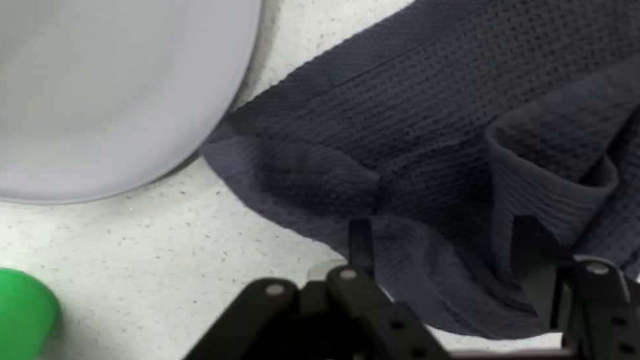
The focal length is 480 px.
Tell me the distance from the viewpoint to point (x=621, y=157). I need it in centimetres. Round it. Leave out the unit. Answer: 20
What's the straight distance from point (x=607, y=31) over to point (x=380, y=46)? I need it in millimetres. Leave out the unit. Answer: 99
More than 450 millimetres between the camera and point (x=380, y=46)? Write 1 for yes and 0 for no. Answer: 0
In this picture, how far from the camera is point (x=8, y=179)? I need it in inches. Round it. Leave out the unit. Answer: 11
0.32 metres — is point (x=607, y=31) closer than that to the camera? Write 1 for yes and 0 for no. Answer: 1
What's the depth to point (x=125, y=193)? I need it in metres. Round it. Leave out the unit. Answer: 0.29
